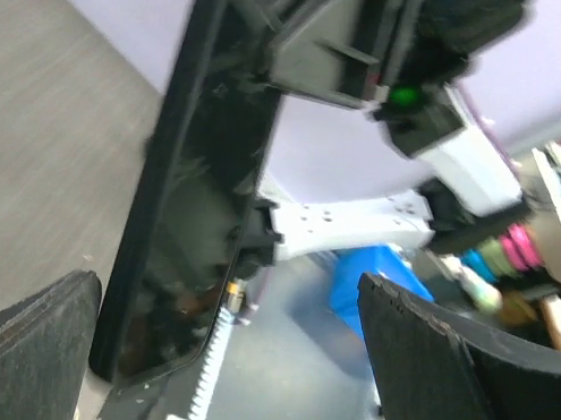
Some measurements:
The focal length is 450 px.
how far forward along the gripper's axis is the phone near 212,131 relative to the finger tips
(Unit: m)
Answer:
0.041 m or so.
